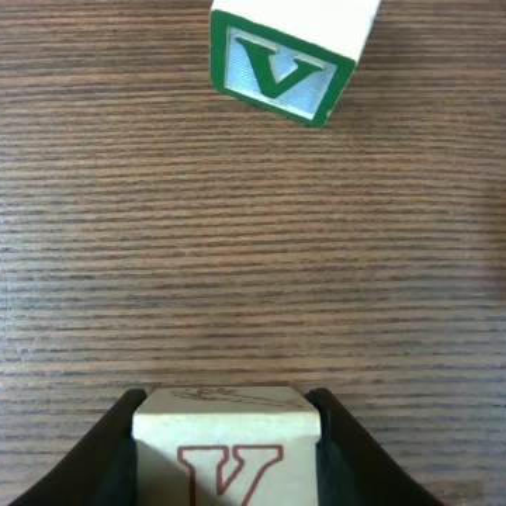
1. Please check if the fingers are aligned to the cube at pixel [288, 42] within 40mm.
No.
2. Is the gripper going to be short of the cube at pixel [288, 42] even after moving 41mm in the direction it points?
No.
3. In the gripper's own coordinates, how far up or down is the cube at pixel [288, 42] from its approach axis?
70mm up.
